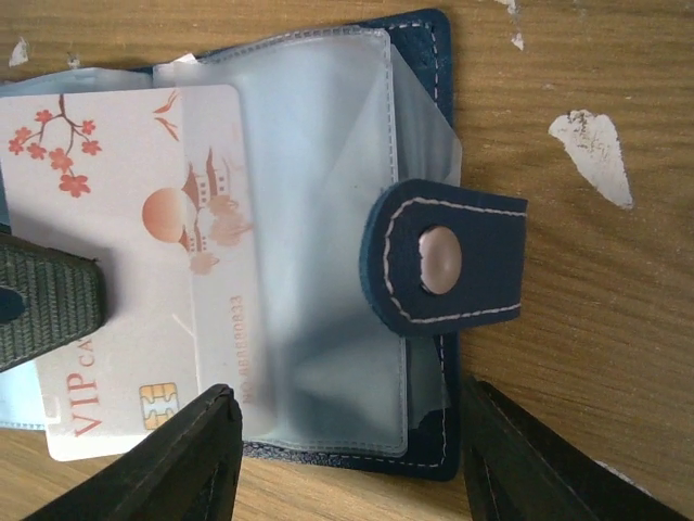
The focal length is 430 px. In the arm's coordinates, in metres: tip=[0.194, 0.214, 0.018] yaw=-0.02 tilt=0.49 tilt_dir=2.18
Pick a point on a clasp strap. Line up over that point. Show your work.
Clasp strap: pixel (477, 233)
Spot straight below the gripper: (353, 404)
Offset right in the image ~ 0.027 m
Offset up in the image ~ 0.040 m
Image right, in the arm's axes = (cos(yaw), sin(yaw)) = (cos(-0.02), sin(-0.02)) = (1.000, -0.020)
Image up, in the arm's axes = (-sin(yaw), cos(yaw)) = (0.020, 1.000)
Move = offset right * image right + offset up * image up = 0.027 * (1.000, -0.020) + 0.040 * (0.020, 1.000) = (0.028, 0.039) m
New position = tip + move = (0.194, 0.214) + (0.028, 0.039) = (0.222, 0.253) m
Length of the move = sqrt(0.028**2 + 0.039**2) = 0.048 m
Lined up already (within 0.02 m)? 0.048 >= 0.02, so no
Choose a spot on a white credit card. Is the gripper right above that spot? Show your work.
White credit card: pixel (131, 250)
Spot straight below the gripper: (353, 404)
Offset right in the image ~ -0.051 m
Offset up in the image ~ 0.036 m
Image right, in the arm's axes = (cos(yaw), sin(yaw)) = (cos(-0.02), sin(-0.02)) = (1.000, -0.020)
Image up, in the arm's axes = (-sin(yaw), cos(yaw)) = (0.020, 1.000)
Move = offset right * image right + offset up * image up = -0.051 * (1.000, -0.020) + 0.036 * (0.020, 1.000) = (-0.050, 0.037) m
New position = tip + move = (0.194, 0.214) + (-0.050, 0.037) = (0.144, 0.251) m
Length of the move = sqrt((-0.050)**2 + 0.037**2) = 0.062 m
Lined up (within 0.02 m)? 0.062 >= 0.02, so no
